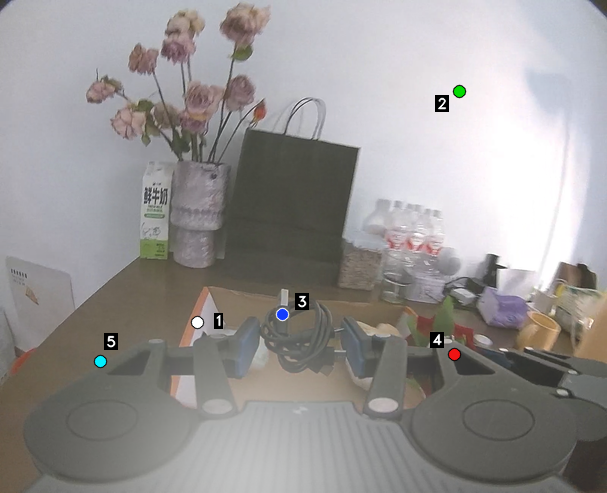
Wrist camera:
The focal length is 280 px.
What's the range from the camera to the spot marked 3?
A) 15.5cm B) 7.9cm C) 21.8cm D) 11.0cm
A)

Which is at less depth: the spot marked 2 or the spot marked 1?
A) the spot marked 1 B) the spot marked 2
A)

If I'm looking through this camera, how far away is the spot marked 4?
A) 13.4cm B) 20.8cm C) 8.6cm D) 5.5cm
C)

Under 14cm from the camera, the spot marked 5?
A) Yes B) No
B)

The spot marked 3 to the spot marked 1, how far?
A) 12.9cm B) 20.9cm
B)

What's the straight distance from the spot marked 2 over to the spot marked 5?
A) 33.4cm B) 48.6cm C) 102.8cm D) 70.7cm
C)

